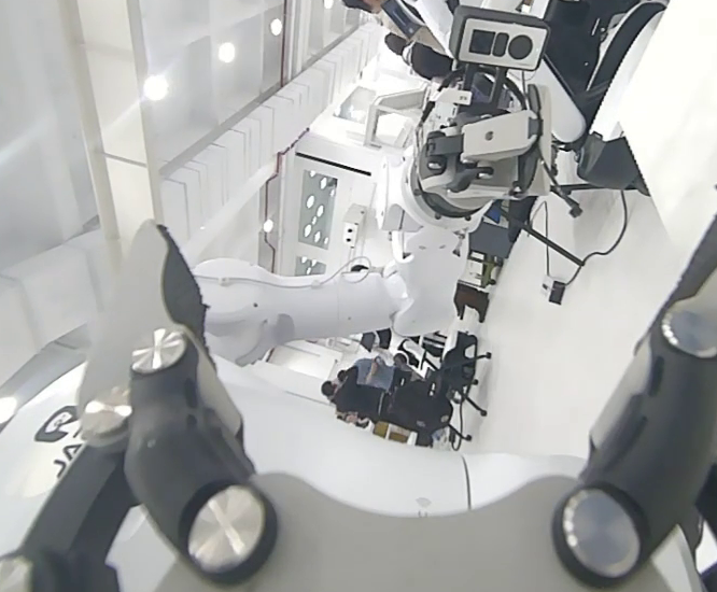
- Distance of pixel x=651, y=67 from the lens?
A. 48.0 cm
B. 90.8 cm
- A.
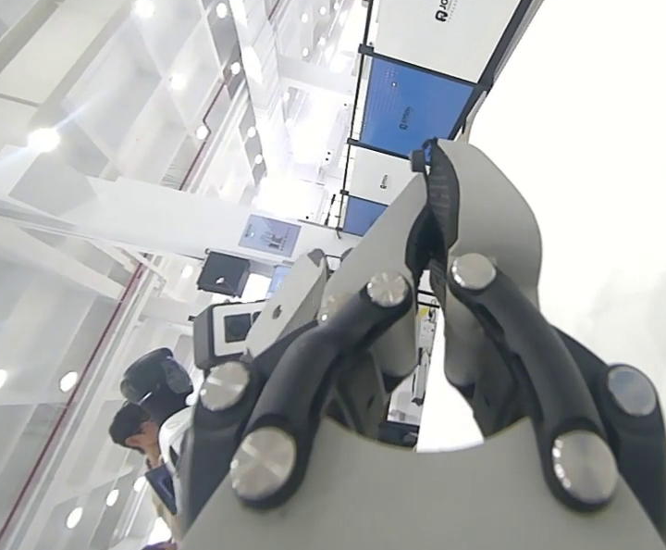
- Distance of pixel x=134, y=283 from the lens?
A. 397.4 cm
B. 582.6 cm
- B.
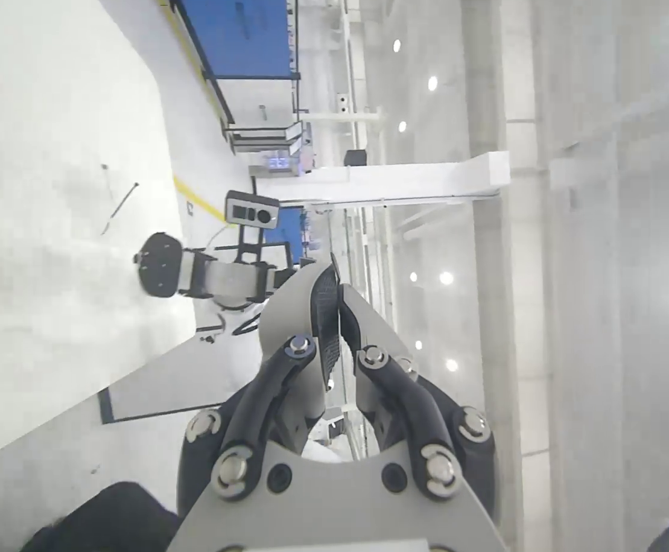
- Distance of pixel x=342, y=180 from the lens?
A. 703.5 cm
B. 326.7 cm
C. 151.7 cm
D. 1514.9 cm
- B.
